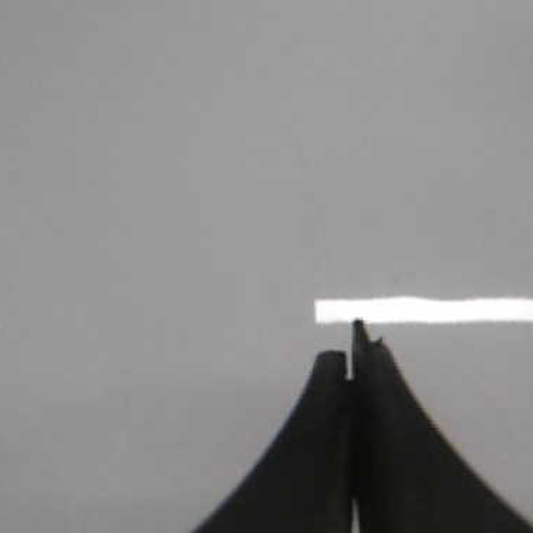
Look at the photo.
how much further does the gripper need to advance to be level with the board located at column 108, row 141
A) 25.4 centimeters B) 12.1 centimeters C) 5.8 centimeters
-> A)
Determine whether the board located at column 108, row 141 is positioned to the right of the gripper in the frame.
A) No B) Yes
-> A)
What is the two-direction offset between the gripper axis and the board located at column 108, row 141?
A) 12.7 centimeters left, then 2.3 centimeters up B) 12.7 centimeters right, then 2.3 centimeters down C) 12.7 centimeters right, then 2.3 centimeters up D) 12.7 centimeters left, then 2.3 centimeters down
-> D)
